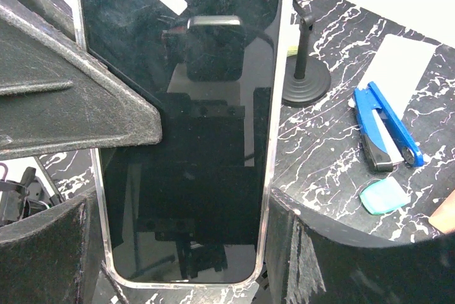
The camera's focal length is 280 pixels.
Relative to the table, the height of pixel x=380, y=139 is 2.8 centimeters.
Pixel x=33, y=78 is 39.2 centimeters above the table.
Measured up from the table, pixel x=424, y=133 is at 0.0 centimeters.
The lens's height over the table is 45.4 centimeters.
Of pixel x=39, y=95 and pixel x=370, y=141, pixel x=39, y=95 is higher.
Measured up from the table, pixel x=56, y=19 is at 39.1 centimeters.
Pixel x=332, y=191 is 0.0 centimeters above the table.
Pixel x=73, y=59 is 39.4 centimeters above the table.
